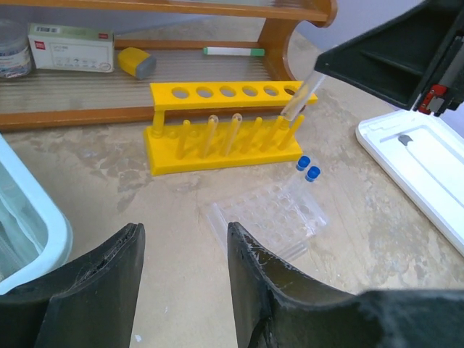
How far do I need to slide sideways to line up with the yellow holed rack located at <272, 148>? 11 cm right, roughly.
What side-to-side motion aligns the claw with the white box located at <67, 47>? 18 cm left, more or less.
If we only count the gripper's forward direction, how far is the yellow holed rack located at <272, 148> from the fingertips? About 27 cm along the axis.
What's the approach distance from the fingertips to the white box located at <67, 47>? 34 cm in the pointing direction.
